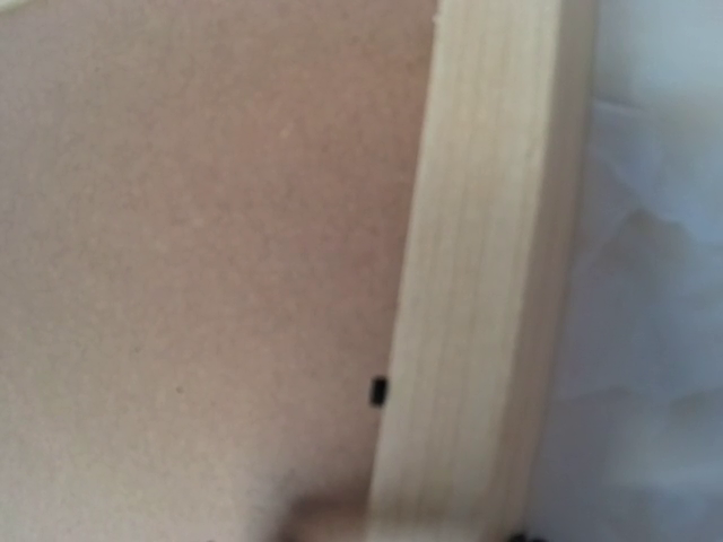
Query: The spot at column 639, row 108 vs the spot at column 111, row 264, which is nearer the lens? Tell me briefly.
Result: I'd say the spot at column 639, row 108.
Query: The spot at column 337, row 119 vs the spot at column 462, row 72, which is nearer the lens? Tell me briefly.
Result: I'd say the spot at column 462, row 72.
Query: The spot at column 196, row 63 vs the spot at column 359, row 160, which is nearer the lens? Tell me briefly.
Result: I'd say the spot at column 359, row 160.
